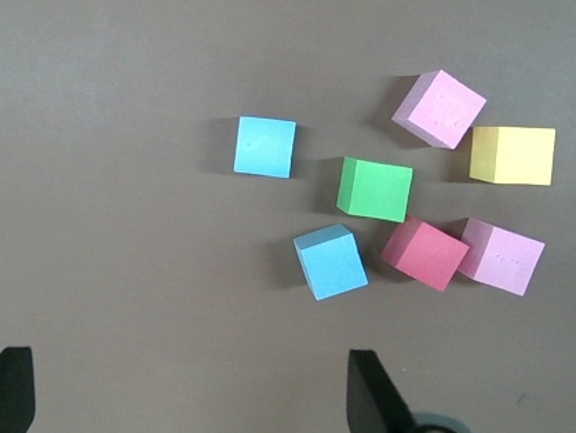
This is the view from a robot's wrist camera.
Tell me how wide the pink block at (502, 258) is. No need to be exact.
Roughly 3 inches.

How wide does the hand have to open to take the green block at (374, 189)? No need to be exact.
That'd be about 3 inches.

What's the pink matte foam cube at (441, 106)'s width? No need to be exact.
Roughly 3 inches.

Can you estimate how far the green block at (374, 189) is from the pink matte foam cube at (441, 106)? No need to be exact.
It comes to 4 inches.

